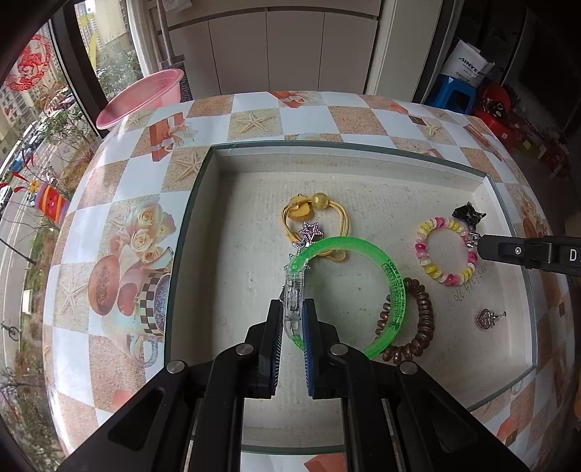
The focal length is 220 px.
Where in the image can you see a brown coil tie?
[425, 320]

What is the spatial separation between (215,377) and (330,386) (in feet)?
0.129

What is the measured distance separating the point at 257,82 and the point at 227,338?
136.3cm

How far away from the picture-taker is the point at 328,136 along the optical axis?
0.224 m

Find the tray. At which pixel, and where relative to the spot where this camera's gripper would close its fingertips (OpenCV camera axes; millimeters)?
(196, 203), offset (-68, -66, 15)

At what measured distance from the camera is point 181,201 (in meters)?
0.181

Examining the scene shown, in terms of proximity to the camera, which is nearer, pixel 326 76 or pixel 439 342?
pixel 439 342

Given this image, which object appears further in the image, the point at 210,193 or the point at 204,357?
the point at 210,193

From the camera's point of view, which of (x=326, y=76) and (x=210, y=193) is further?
(x=326, y=76)

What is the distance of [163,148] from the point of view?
0.210 m

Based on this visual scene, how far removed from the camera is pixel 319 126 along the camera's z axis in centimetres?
23.2

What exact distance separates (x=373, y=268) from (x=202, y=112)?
28.5 cm

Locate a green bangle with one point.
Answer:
[394, 280]

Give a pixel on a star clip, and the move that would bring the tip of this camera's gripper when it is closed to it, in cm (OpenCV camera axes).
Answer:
(309, 232), offset (1.2, -4.6, 2.8)

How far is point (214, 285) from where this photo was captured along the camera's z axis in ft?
0.495

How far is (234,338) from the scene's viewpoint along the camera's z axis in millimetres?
136

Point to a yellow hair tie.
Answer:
(316, 214)

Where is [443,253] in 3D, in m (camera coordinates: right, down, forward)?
(0.129, 0.005, 0.162)

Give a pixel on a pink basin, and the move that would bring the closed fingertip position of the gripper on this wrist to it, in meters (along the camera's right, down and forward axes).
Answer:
[142, 98], offset (-0.671, -0.701, 0.526)

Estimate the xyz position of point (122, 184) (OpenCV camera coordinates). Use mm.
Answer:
(-186, -69, 185)

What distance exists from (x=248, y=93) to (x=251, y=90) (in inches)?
42.51

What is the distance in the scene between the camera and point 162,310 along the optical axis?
0.141 m

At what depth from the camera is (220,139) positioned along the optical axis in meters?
0.220
